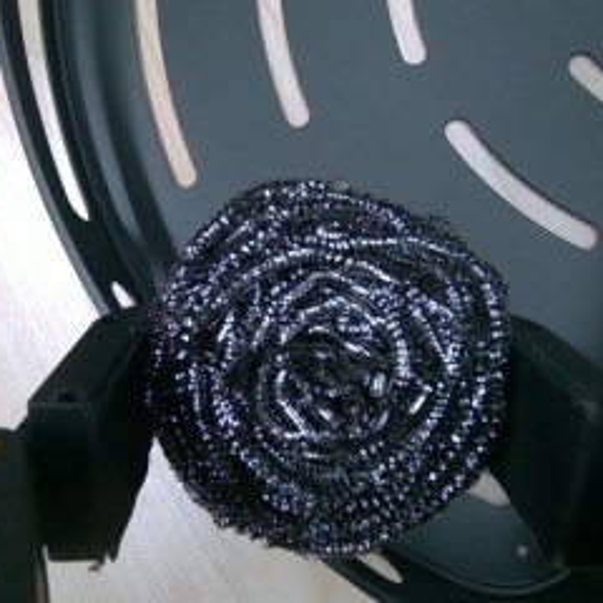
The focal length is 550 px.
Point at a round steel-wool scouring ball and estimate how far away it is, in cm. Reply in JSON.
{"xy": [330, 322], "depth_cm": 6.7}
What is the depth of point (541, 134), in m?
0.164
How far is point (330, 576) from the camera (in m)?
0.172
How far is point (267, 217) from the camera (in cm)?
7.3
